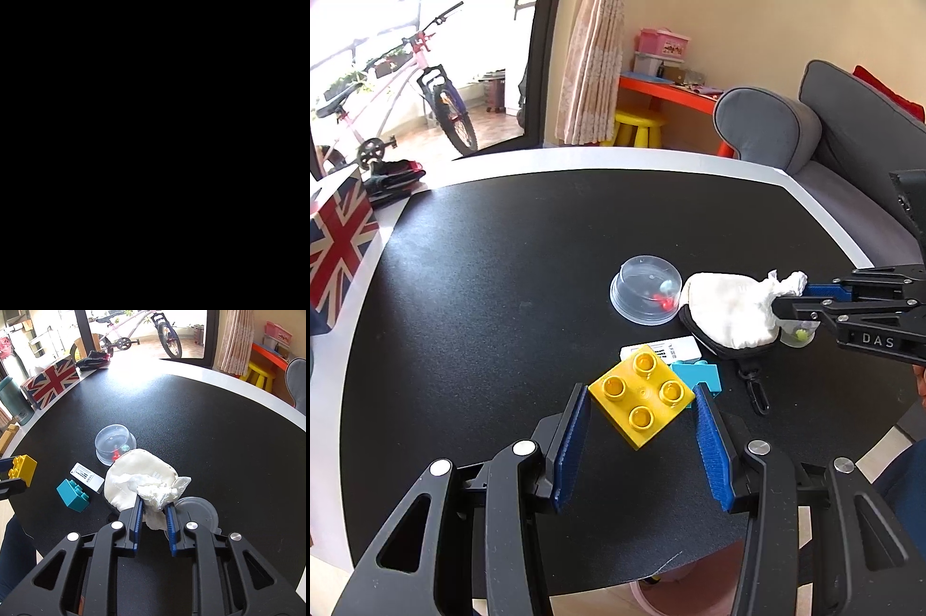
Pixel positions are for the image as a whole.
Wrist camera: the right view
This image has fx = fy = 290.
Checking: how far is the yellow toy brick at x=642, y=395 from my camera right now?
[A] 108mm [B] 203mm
A

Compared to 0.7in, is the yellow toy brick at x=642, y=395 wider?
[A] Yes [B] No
A

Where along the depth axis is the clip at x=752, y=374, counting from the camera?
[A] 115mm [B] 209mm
B

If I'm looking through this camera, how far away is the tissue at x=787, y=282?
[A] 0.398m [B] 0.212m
B

